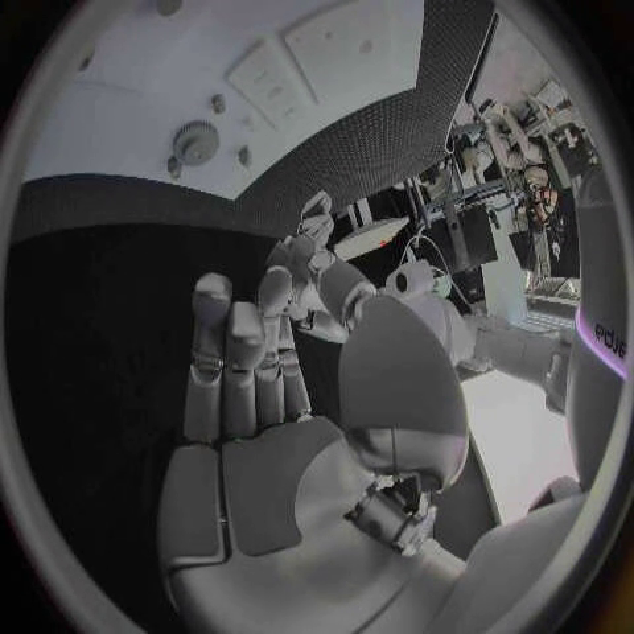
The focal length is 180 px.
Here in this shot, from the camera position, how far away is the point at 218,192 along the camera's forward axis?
284mm

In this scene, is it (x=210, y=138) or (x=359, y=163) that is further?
(x=359, y=163)

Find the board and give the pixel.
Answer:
(119, 93)

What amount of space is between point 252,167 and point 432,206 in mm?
1103

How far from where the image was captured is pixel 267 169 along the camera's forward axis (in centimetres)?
29.5

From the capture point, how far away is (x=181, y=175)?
0.646ft

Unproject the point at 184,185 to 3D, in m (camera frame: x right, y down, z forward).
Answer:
(-0.212, -0.174, 0.219)

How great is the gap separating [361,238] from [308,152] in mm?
1117

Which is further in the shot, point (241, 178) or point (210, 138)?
point (241, 178)

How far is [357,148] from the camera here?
0.313 m

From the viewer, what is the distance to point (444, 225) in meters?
0.930

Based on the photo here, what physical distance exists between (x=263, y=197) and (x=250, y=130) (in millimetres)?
195

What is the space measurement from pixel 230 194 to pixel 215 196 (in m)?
0.030

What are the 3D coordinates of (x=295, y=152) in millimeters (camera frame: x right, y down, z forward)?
(-31, -246, 278)

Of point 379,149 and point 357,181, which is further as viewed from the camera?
point 357,181

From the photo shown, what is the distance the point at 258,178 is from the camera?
0.311m

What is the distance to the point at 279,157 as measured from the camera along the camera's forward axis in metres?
0.272

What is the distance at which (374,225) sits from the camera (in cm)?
116.3
